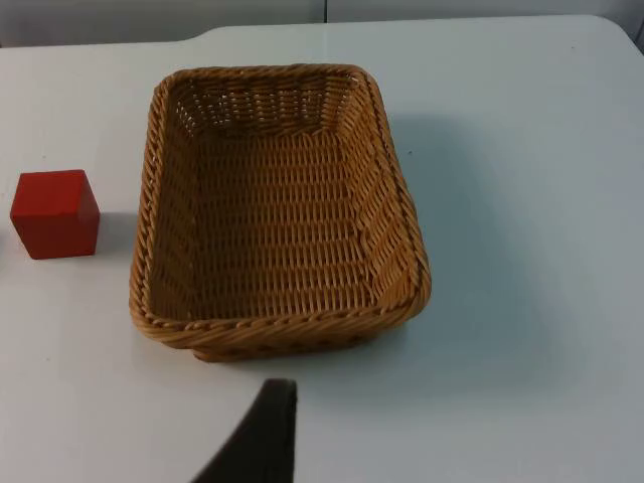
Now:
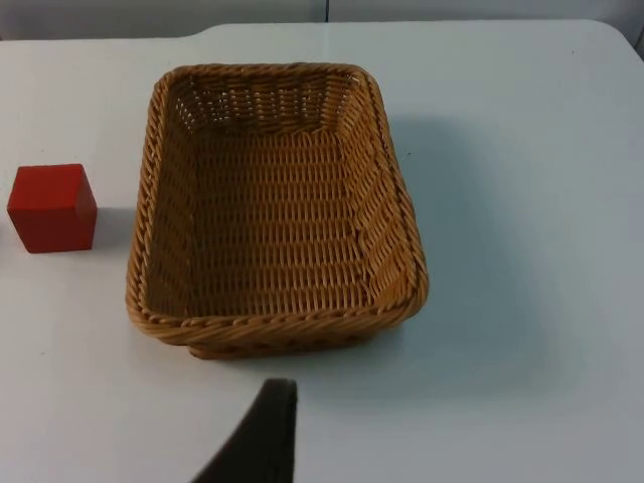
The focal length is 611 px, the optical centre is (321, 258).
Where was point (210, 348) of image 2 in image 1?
[214, 351]
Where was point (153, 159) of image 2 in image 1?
[154, 163]
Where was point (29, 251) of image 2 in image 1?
[32, 257]
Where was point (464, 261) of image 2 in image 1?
[466, 259]
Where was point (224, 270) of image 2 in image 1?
[227, 272]
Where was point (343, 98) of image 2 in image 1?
[343, 98]
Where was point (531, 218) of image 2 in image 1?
[533, 215]
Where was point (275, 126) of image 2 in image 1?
[275, 127]
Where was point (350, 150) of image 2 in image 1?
[351, 150]
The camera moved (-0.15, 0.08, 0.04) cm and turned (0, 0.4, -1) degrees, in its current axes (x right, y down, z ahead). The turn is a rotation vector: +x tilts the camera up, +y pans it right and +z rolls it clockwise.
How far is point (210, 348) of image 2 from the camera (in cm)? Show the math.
Match in image 1: (214, 351)
Lens distortion: small
Without the rotation = (214, 351) rotated by (0, -0.4, 1) degrees = (208, 349)
Shift in x = 208 - 210 = -2 px, too small to triangulate
Depth ≈ 42.7 cm
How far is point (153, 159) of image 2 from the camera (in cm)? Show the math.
Match in image 1: (154, 163)
Lens distortion: small
Without the rotation = (154, 163) rotated by (0, -0.4, 1) degrees = (151, 160)
Shift in x = 151 - 153 = -2 px, too small to triangulate
Depth ≈ 47.3 cm
